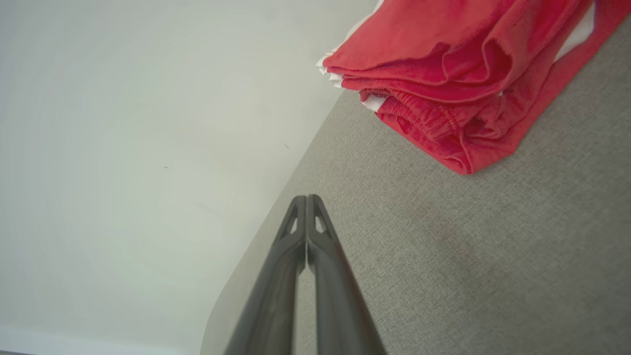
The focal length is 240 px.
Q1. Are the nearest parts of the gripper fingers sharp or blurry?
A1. Somewhat blurry

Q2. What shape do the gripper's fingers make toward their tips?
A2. They taper to narrow, rounded tips.

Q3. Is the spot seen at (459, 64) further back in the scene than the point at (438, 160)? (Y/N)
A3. N

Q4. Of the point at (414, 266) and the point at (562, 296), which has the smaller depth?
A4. point at (562, 296)

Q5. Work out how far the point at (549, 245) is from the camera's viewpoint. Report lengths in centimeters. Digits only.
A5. 11.9

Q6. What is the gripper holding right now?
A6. The gripper isn't holding anything.

